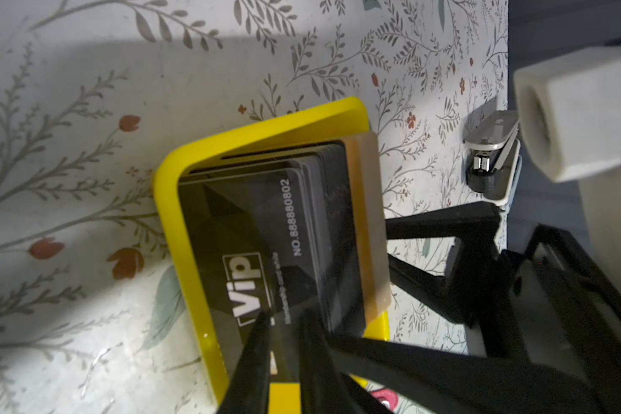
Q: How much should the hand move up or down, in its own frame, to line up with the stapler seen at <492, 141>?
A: 3.3 cm down
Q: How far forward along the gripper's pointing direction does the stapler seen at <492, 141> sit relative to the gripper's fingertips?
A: 22.9 cm
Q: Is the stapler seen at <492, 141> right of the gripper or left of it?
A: right
